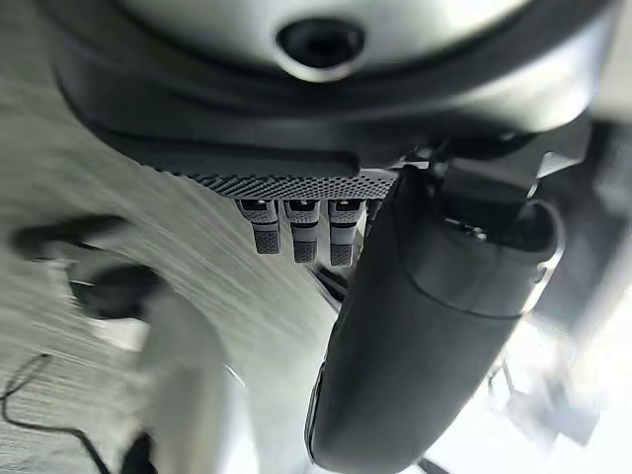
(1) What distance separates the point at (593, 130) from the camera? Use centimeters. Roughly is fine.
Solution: 38 centimeters
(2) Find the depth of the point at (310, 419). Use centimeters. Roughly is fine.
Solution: 10 centimeters
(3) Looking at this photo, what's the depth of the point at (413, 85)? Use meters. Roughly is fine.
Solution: 0.05 meters
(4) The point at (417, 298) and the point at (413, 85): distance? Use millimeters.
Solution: 41 millimeters
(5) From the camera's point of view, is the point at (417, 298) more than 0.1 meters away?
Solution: nope
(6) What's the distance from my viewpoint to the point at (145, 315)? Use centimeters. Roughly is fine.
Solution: 36 centimeters
